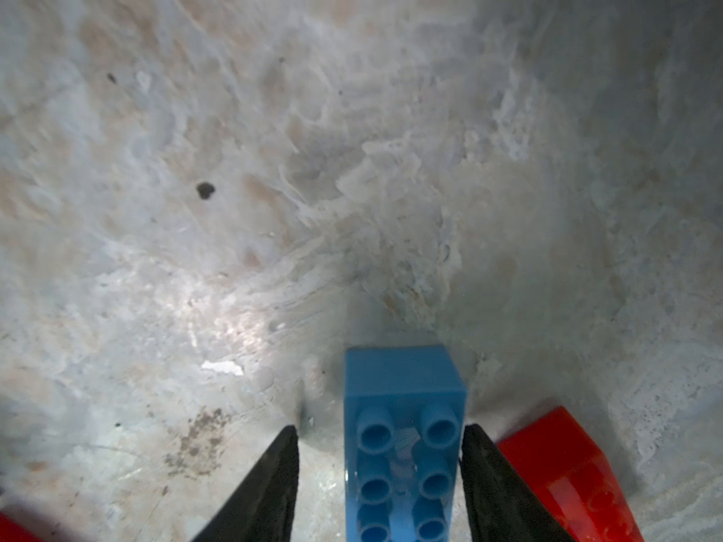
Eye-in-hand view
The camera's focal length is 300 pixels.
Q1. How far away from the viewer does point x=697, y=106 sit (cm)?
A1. That's 7.8 centimetres.

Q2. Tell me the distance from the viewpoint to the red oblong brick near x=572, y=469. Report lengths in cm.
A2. Around 9.1 centimetres.

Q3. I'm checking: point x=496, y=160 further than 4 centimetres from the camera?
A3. yes

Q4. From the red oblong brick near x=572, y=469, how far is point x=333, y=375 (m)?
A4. About 0.078 metres.

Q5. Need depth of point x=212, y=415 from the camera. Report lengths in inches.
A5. Maybe 3.9 inches.

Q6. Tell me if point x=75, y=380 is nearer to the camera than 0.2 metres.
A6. yes

